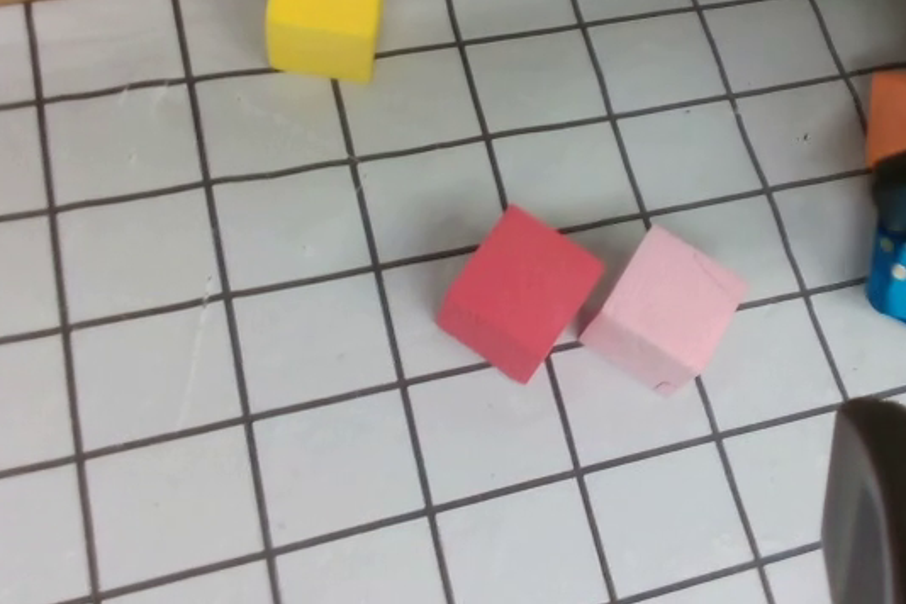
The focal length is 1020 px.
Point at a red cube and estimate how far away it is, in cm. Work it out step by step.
Location: (528, 280)
Endpoints: (477, 352), (560, 234)
Span in pixels = √((560 − 477)² + (352 − 234)²) = 144 px
Physical span ≈ 4.7 cm
Depth = focal length × physical span ÷ span in pixels = 1020 × 4.7 ÷ 144 = 33.3 cm
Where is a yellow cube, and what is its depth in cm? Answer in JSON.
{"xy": [324, 4], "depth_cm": 33.6}
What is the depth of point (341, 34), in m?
0.335
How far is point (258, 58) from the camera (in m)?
0.363
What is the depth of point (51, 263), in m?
0.324
